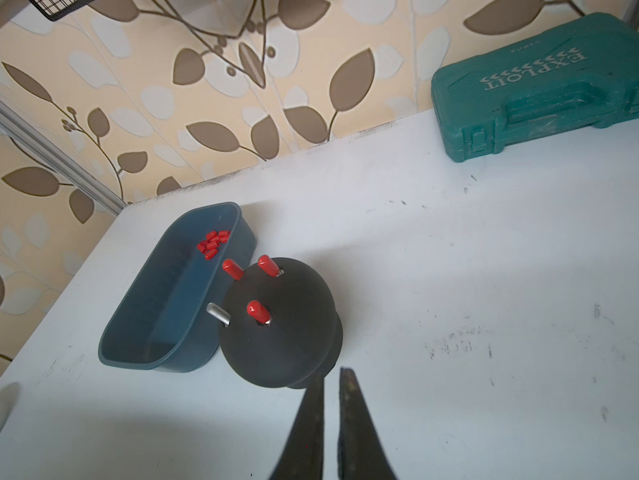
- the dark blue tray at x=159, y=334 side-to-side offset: left 27.2 centimetres
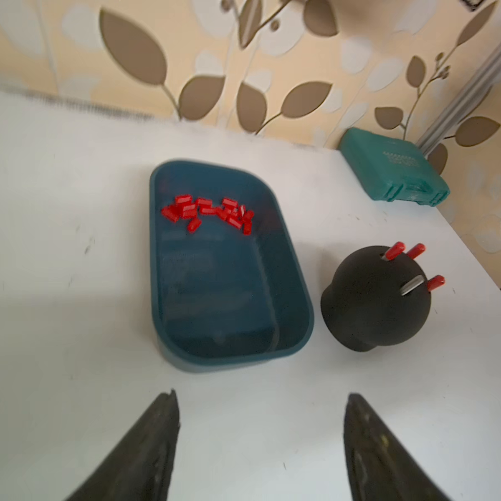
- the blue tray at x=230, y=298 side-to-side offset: left 3.9 centimetres
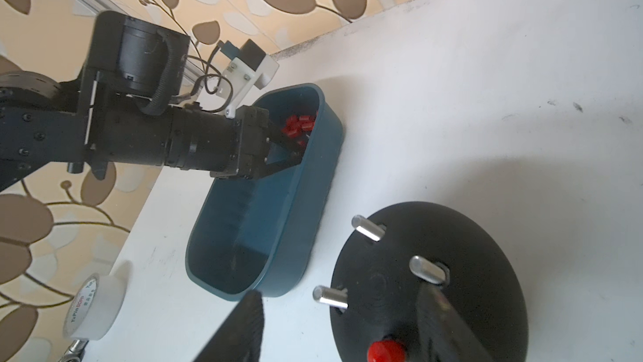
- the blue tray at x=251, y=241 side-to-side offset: left 11.9 centimetres
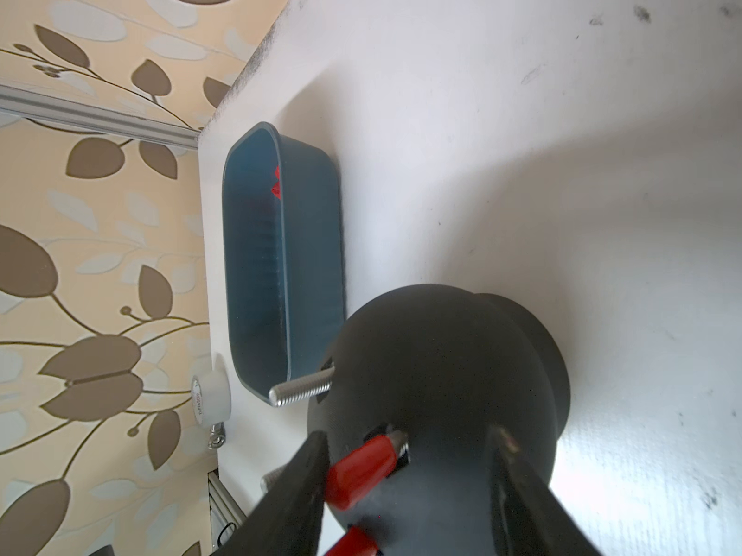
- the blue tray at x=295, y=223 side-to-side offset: left 9.7 centimetres
